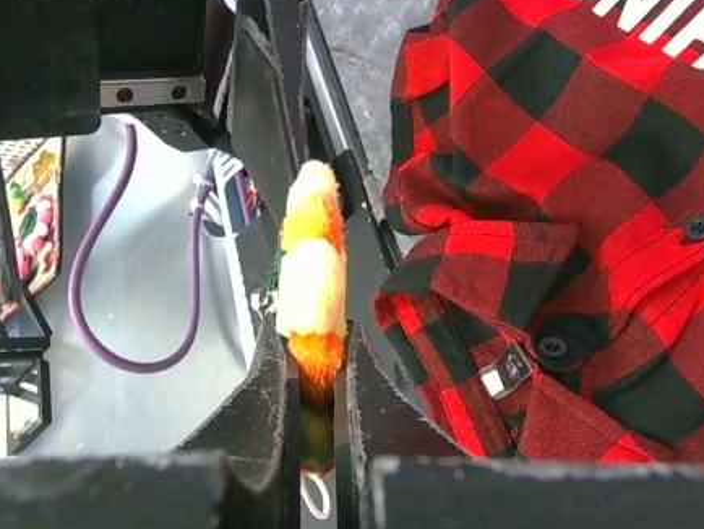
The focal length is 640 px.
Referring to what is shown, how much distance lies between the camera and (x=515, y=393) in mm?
303

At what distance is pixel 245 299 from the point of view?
0.454 meters

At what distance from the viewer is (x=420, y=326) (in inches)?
13.44

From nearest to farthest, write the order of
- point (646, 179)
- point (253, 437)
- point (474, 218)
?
point (253, 437)
point (646, 179)
point (474, 218)

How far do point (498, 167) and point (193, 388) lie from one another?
27.6 centimetres

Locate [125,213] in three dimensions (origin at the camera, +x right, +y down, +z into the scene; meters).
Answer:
(-0.221, -0.050, 0.610)

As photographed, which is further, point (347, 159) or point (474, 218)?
point (347, 159)

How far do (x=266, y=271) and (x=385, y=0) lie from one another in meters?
0.212

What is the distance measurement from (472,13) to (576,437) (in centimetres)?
22.5

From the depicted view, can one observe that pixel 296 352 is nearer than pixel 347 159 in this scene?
Yes

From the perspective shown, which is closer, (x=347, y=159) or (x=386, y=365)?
(x=386, y=365)

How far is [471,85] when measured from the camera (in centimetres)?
33.2

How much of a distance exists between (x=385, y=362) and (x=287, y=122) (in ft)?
0.670

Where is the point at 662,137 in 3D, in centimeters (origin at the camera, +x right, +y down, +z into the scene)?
(14.2, -5.8, 29.1)

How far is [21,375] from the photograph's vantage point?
2.046ft

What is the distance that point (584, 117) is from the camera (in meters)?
0.311

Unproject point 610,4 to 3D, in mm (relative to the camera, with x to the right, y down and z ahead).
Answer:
(134, -135, 326)

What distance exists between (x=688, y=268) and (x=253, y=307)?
0.276 meters

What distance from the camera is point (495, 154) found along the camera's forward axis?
0.327m

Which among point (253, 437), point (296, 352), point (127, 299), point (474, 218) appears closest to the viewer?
point (253, 437)

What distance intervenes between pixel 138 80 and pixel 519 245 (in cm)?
18.3

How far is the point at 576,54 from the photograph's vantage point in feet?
1.032

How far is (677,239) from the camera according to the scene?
0.891 feet
